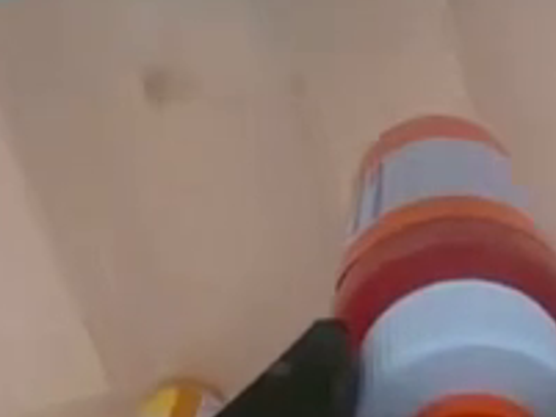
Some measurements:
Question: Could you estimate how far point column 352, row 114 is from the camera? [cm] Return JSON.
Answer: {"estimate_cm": 27.9}

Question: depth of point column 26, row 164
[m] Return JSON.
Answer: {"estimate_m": 0.294}

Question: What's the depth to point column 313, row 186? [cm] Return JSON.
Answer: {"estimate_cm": 28.9}

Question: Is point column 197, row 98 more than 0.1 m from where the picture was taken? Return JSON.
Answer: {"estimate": true}

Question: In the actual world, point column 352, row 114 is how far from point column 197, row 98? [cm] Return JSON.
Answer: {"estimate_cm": 4.8}

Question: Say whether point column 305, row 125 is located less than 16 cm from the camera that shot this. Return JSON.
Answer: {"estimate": false}

